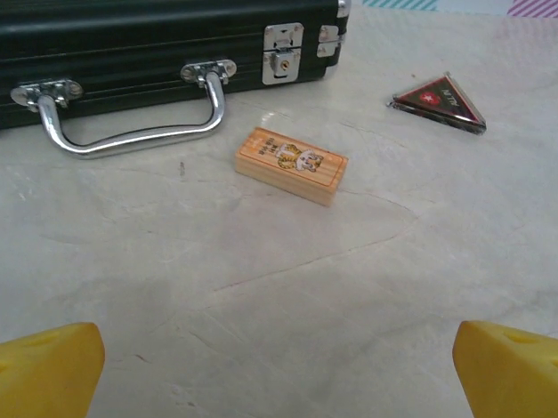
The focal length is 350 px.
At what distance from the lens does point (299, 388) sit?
137 mm

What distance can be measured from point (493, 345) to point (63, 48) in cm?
22.8

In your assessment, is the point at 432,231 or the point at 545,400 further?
the point at 432,231

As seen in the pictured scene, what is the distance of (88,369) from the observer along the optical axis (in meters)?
0.087

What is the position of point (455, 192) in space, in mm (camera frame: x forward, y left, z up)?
(211, -106, 10)

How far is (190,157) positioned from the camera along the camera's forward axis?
0.213 m

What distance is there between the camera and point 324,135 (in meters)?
0.236

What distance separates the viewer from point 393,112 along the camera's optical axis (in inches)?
10.17

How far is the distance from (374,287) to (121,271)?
0.120m

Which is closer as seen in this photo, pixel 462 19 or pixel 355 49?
pixel 355 49

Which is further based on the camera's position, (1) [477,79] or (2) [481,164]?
(1) [477,79]

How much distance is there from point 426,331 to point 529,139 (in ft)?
0.596

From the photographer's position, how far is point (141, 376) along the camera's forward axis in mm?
135

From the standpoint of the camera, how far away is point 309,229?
18.6 centimetres

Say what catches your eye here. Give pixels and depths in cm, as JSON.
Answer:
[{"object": "wooden block", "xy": [290, 164], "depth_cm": 19.5}]

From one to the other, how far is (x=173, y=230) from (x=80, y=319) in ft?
0.189

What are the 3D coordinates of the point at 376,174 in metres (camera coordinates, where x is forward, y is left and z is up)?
(0.216, -0.060, 0.021)

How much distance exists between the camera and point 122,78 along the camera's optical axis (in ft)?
0.683
